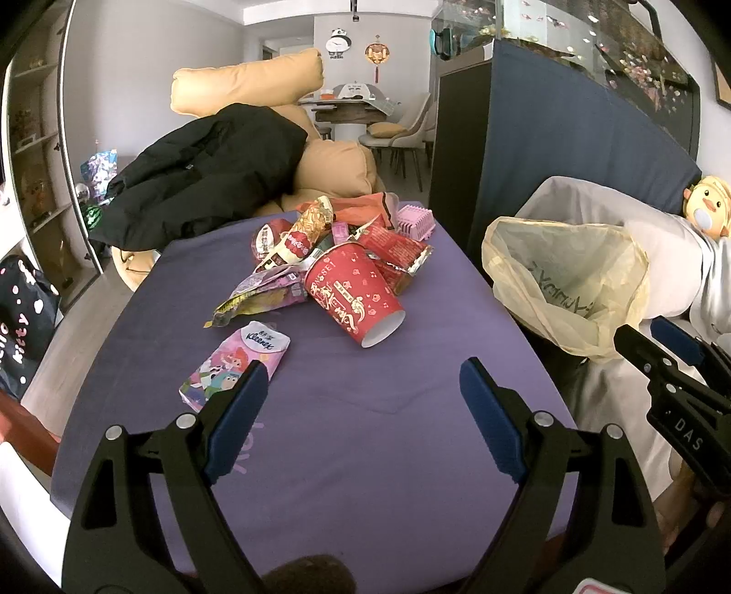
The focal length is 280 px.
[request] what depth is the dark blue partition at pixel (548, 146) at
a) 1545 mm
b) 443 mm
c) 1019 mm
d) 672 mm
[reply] b) 443 mm
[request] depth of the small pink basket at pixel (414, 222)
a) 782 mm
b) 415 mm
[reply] b) 415 mm
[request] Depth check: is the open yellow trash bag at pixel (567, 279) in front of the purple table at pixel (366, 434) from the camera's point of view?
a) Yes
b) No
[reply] b) No
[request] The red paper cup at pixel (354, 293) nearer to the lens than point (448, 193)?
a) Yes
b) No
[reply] a) Yes
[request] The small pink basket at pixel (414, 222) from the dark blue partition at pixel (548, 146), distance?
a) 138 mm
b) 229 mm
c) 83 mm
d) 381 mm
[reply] d) 381 mm
